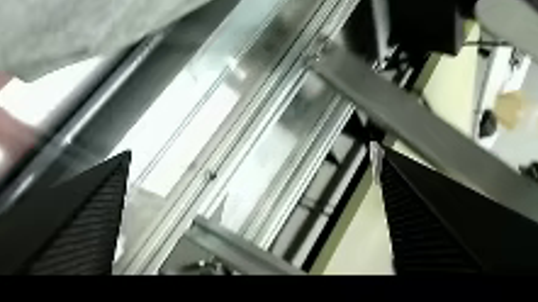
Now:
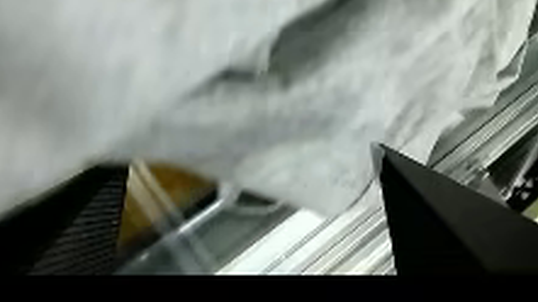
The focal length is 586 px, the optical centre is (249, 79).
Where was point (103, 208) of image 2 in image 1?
on the gripper
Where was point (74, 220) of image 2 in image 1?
on the gripper
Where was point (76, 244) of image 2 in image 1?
on the gripper
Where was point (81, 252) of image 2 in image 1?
on the gripper
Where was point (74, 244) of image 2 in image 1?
on the gripper
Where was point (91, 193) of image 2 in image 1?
on the gripper
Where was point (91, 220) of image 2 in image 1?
on the gripper
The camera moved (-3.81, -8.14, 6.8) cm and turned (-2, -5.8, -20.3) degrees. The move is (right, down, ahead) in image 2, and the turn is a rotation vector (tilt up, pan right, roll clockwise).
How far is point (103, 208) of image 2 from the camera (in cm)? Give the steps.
In image 1: it moves with the camera, so can't triangulate
Estimated depth ≈ 13.1 cm
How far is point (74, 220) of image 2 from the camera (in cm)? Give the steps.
In image 1: it moves with the camera, so can't triangulate
Estimated depth ≈ 11.9 cm
